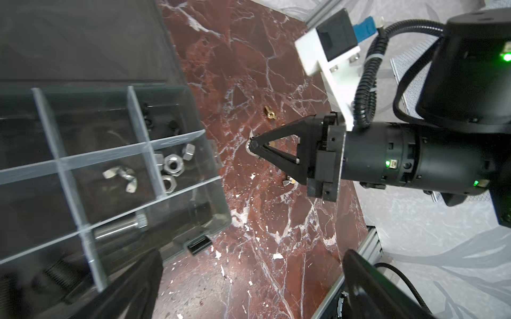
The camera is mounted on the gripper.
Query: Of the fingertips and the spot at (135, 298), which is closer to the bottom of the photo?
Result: The spot at (135, 298) is nearer the bottom of the photo than the fingertips.
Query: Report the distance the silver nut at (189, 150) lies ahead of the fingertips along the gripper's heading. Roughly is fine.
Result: About 0.18 meters along the axis.
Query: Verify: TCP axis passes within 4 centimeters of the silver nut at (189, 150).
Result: no
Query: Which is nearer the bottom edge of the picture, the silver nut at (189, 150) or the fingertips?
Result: The fingertips are closer to the bottom edge than the silver nut at (189, 150).
